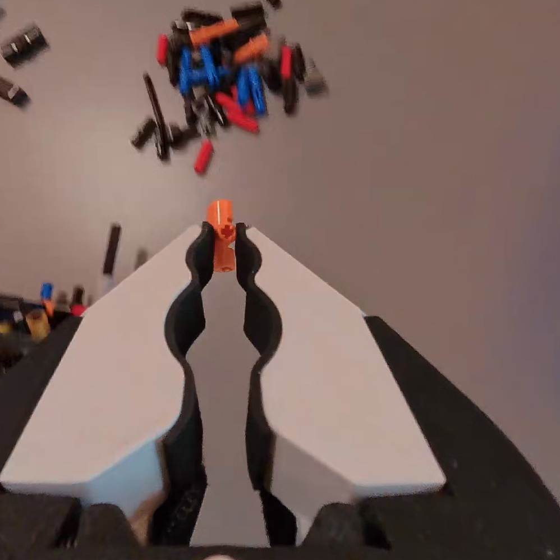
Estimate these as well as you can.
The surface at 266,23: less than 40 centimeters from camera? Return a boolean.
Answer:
true
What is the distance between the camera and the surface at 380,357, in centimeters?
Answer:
roughly 8.8 centimeters
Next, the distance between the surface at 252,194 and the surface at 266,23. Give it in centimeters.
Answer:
roughly 9.2 centimeters
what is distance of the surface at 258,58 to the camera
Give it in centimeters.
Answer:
roughly 21.9 centimeters
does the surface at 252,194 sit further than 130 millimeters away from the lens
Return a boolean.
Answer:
true
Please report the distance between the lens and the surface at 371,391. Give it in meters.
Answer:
roughly 0.081 meters
